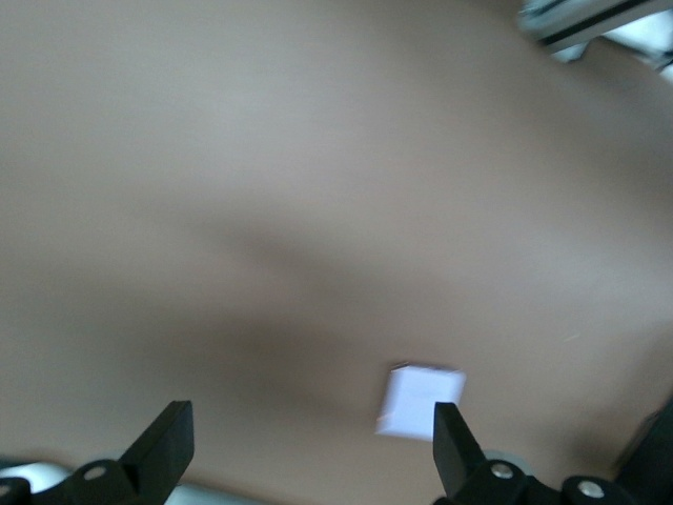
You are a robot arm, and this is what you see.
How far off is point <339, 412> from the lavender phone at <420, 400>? About 96 mm.
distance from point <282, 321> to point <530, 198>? About 300 mm.
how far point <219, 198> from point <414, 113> About 211 mm.
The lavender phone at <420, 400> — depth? About 477 mm.
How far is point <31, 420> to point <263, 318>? About 264 mm.
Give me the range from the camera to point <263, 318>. About 433 mm.
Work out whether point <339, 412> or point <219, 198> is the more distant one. Point <339, 412>.
